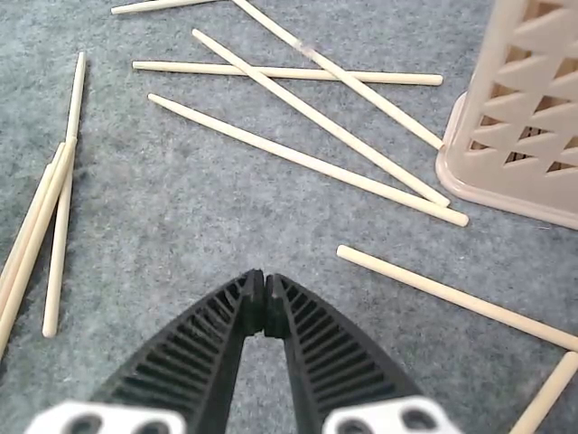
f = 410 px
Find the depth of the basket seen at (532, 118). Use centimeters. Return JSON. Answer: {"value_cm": 14.4}
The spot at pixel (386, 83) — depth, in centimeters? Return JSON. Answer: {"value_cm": 23.7}
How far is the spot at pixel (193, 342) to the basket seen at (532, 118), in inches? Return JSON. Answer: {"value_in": 5.3}
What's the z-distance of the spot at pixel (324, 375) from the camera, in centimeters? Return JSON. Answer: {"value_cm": 8.7}
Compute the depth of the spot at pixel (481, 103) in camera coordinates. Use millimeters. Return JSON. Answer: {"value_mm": 151}
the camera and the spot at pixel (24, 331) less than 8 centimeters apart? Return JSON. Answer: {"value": false}
